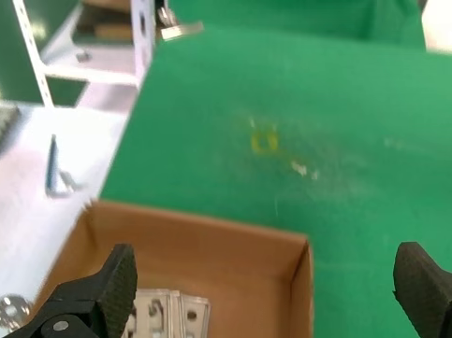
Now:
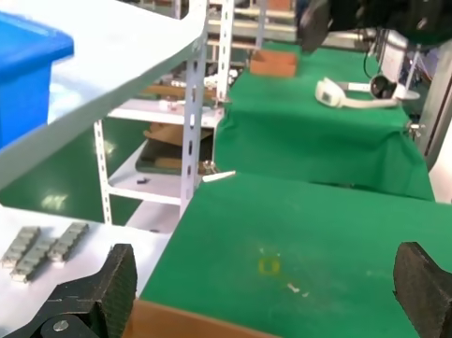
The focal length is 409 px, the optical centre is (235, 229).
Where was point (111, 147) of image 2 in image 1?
[40, 25]
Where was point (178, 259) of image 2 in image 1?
[144, 141]
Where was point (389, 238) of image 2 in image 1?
[405, 101]
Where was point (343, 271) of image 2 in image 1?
[357, 142]
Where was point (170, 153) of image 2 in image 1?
[114, 20]
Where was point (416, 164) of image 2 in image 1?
[410, 14]
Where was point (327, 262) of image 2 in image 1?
[335, 133]
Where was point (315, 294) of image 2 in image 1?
[328, 174]
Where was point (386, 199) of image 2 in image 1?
[392, 51]
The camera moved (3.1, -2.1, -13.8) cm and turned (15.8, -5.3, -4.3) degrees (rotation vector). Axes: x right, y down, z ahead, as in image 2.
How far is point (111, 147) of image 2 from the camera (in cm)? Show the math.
In image 1: (40, 25)
Lens distortion: small
With the camera's turn undone = (40, 25) rotated by (-15.8, 5.3, 4.3) degrees = (110, 146)
Shift in x = 110 − 111 = -1 px, too small to triangulate
Depth by eye ≈ 272.6 cm
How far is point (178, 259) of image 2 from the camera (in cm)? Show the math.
In image 1: (144, 141)
Lens distortion: small
With the camera's turn undone = (144, 141) rotated by (-15.8, 5.3, 4.3) degrees = (187, 251)
Shift in x = 187 − 178 = 9 px, too small to triangulate
Depth by eye ≈ 60.8 cm
